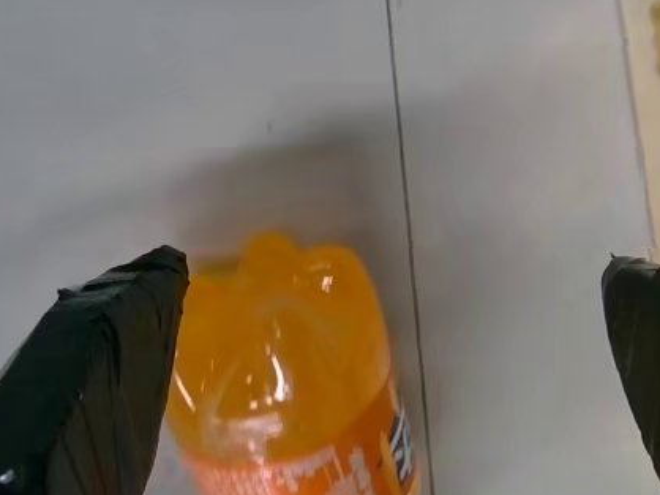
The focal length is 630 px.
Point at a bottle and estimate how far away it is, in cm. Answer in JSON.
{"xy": [286, 416], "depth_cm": 12.9}
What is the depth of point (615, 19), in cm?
20.4
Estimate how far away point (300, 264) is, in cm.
14.8
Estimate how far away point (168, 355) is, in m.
0.092
